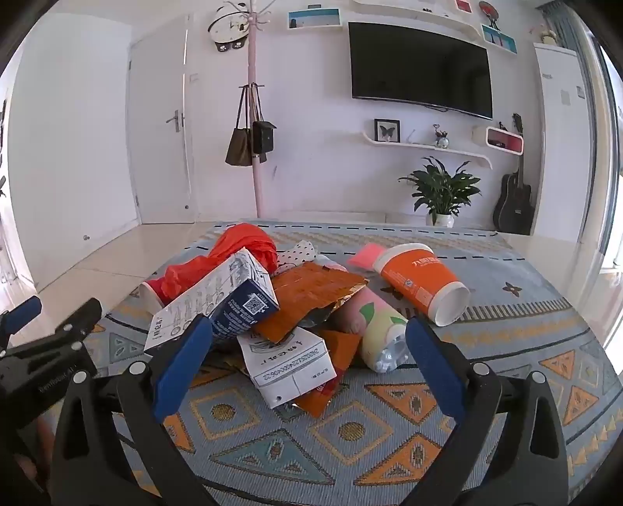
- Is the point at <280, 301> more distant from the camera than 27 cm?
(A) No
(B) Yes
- (A)
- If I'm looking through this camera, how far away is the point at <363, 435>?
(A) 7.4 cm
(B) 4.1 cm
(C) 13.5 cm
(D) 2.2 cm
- (C)
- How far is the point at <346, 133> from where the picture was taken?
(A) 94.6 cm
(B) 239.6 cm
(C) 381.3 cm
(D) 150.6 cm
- (D)
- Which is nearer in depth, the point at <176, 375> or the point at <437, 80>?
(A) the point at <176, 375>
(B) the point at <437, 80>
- (A)
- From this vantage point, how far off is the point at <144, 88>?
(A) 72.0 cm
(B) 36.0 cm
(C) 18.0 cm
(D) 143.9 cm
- (D)
